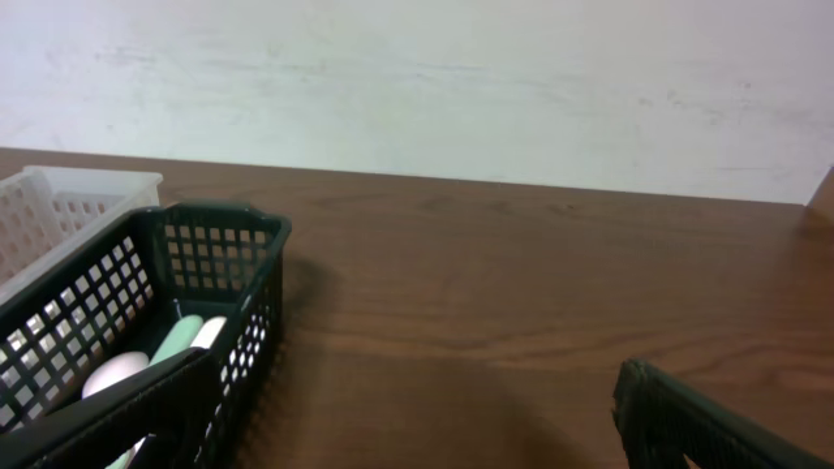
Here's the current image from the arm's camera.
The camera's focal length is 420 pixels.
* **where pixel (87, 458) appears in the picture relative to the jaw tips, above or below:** below
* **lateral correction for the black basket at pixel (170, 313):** left
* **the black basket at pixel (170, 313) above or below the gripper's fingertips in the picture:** above
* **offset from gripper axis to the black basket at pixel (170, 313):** left by 0.203 metres / down by 0.134 metres
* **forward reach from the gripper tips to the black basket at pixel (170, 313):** 0.216 metres
